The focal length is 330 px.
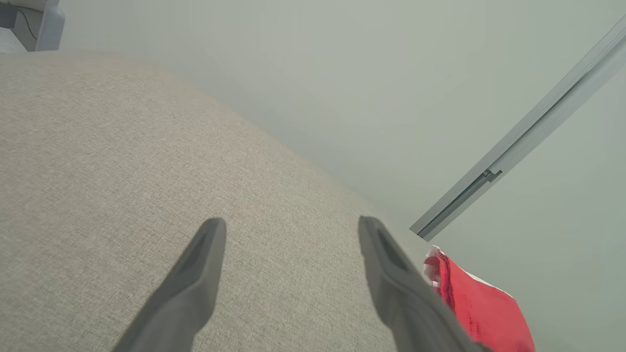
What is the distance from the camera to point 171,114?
1.178 feet

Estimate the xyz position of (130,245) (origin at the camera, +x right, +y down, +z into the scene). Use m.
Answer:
(-0.113, 0.043, 0.200)

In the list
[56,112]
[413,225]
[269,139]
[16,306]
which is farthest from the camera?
[413,225]

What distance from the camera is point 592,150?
0.739m

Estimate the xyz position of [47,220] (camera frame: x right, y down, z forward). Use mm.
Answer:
(-153, 25, 182)

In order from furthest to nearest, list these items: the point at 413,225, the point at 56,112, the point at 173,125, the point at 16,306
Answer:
the point at 413,225 > the point at 173,125 > the point at 56,112 > the point at 16,306

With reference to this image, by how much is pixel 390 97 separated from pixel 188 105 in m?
0.455

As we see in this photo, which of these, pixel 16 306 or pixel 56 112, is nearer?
pixel 16 306

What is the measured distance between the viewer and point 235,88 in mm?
736

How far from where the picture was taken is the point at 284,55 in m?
0.704

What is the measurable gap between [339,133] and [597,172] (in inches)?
22.82

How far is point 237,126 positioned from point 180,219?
233mm

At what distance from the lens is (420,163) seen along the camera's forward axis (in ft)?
2.544

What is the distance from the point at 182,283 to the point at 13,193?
0.182 meters

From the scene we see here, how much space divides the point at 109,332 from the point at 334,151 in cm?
65.0

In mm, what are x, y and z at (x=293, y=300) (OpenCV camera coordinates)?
(-14, 92, 238)

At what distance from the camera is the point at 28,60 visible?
313mm

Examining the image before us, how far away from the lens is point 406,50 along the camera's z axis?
0.690 metres

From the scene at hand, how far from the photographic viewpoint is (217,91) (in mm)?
739

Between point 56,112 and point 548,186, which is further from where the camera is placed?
point 548,186

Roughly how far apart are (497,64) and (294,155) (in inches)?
18.91

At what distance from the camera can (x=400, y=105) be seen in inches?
28.76
